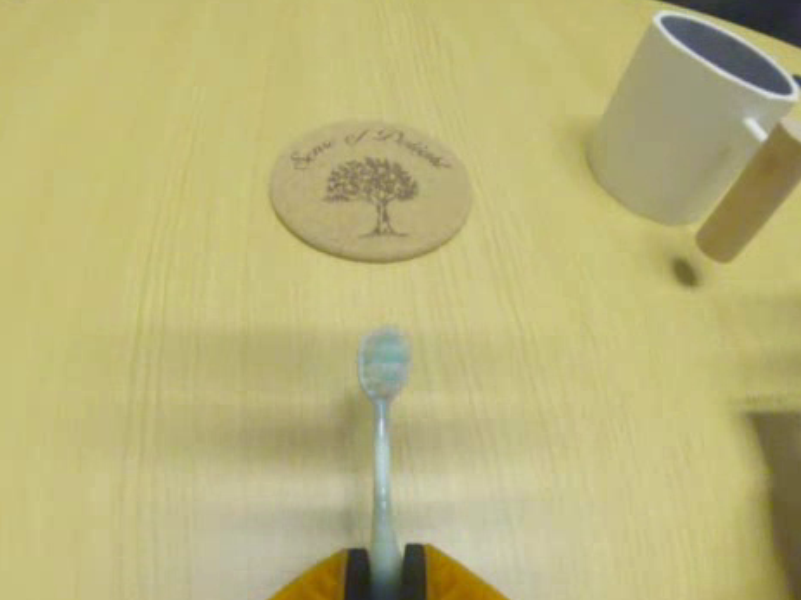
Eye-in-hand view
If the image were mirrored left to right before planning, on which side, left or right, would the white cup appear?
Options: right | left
left
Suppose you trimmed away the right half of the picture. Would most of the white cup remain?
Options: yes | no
no
